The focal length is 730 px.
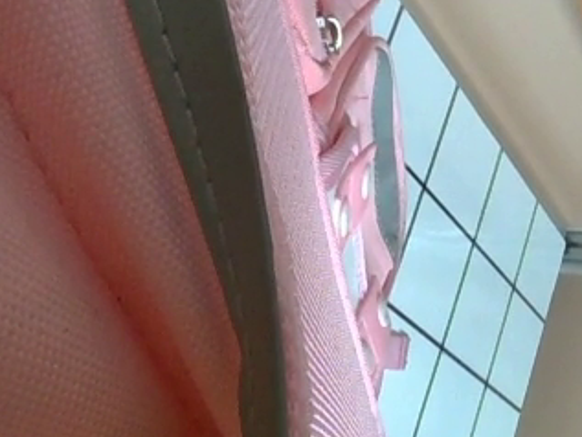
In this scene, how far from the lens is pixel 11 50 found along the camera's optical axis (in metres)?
0.075

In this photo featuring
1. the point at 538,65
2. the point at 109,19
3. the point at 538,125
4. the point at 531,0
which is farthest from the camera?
the point at 538,125

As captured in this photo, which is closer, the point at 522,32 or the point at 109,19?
the point at 109,19

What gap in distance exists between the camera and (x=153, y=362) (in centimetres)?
8.6

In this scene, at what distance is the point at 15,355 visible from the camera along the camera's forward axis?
0.238 ft

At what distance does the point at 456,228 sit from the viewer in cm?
62.6

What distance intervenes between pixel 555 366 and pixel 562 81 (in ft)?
1.154

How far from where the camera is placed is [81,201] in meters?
0.080

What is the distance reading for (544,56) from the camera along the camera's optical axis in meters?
0.594

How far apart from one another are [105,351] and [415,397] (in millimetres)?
542

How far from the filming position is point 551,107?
65.8 cm

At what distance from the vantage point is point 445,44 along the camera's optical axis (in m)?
0.593

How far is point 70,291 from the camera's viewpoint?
0.078 m

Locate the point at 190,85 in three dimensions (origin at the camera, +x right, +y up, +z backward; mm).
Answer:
(-11, 15, -81)

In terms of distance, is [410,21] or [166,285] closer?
[166,285]

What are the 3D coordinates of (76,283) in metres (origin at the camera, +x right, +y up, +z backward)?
(-0.024, -0.007, -0.079)

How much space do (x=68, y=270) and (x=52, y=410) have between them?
0.049 ft

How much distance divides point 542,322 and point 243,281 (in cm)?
75.7

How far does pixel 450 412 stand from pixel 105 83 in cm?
60.9

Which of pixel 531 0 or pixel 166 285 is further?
pixel 531 0

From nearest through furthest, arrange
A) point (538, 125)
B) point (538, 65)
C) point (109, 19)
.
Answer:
point (109, 19), point (538, 65), point (538, 125)

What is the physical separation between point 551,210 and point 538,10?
0.945 ft

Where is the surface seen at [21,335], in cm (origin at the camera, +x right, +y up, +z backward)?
(-2.8, -1.2, -7.3)
